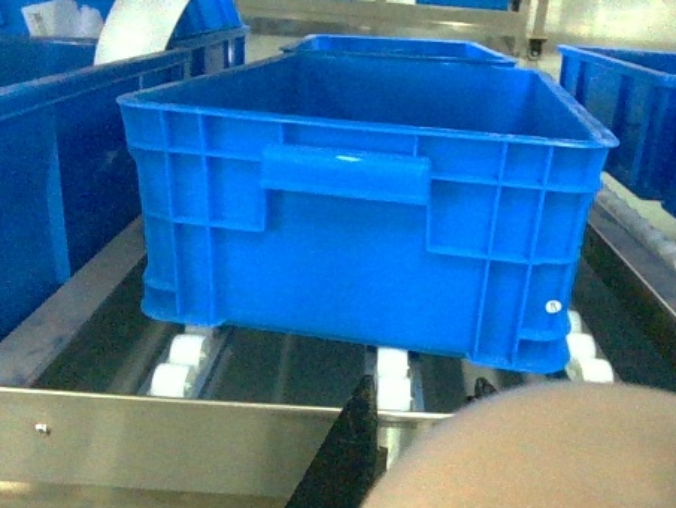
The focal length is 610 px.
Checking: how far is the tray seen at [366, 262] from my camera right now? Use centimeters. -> 39.4
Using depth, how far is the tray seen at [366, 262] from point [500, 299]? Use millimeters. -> 91
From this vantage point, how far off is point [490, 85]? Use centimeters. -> 72.7
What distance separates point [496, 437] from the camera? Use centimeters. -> 7.8
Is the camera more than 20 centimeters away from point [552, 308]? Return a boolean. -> True
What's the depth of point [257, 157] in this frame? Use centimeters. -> 37.4
